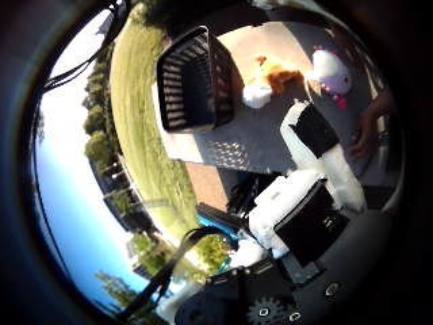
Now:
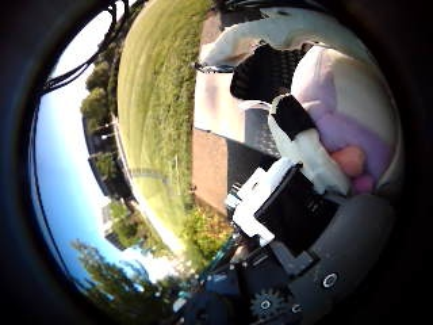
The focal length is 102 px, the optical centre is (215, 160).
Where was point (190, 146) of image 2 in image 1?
[185, 171]
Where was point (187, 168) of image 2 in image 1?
[190, 191]
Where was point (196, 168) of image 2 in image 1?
[197, 190]
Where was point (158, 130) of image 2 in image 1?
[158, 162]
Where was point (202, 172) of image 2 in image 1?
[202, 192]
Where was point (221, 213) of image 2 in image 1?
hidden
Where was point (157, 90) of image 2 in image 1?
[146, 126]
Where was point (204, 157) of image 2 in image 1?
[200, 178]
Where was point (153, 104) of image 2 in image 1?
[147, 140]
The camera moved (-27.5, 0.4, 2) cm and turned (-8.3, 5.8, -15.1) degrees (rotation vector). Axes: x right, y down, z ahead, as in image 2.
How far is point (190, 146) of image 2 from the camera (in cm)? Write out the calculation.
Same point in image 1: (185, 171)
Lens distortion: small
With the camera's turn undone = (185, 171) rotated by (8.3, -5.8, 15.1) degrees = (174, 147)
Parallax in x = 174 - 190 = -16 px
Pixels from centre = 174 - 215 = -41 px
Depth = (focal length × move right - pixels from centre × move ahead) / parallax = (102 × (-27.5) - (-41) × 2) / (-16) = (-2805 - (-82)) / (-16) = -2723 / (-16) = 170.2 cm
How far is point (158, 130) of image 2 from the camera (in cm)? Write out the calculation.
Same point in image 1: (158, 162)
Lens distortion: too large to triangulate
Depth ≈ 215.3 cm
